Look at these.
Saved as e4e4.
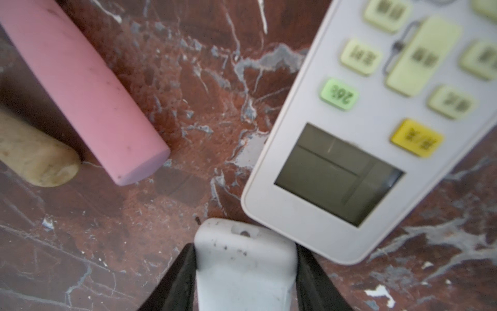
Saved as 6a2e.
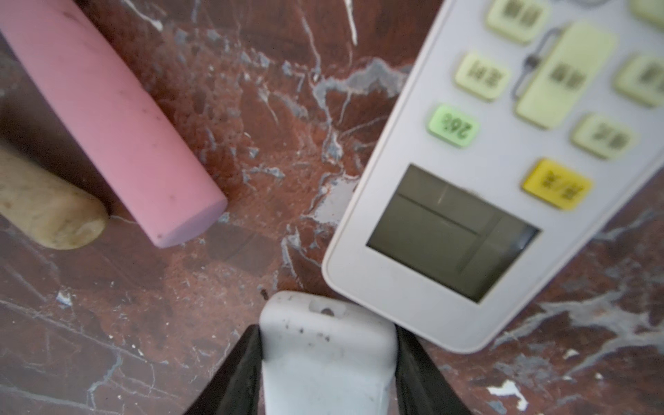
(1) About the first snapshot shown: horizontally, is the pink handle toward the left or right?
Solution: left
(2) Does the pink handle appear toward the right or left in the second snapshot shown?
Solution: left
